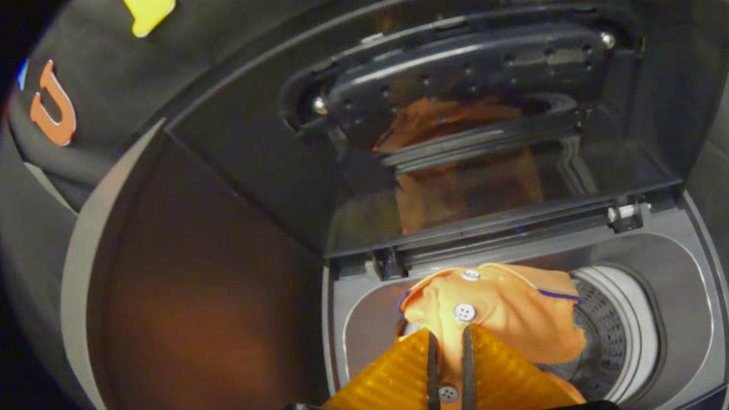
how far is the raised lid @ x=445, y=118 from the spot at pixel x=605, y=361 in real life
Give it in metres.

0.277 m

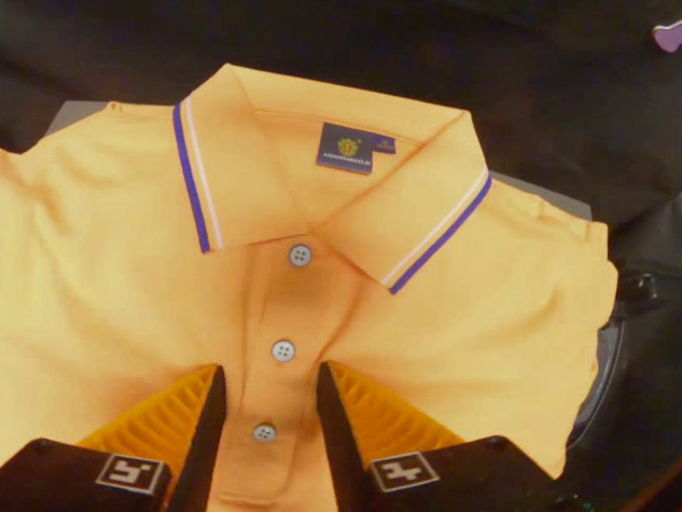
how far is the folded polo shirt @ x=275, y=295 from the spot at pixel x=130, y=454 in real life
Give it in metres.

0.106 m

